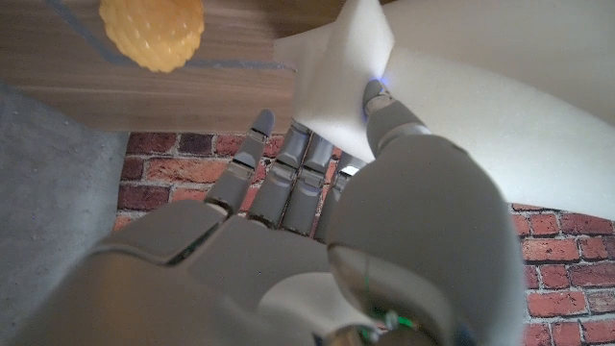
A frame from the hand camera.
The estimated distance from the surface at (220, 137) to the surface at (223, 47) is 30.6 cm.
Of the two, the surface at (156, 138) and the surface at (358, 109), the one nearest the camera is the surface at (358, 109).
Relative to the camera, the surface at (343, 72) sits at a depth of 11.5 cm.
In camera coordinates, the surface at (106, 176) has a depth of 59.5 cm.
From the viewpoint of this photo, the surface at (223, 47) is 31.8 cm away.
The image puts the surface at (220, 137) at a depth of 59.0 cm.
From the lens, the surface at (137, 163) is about 54.7 cm away.
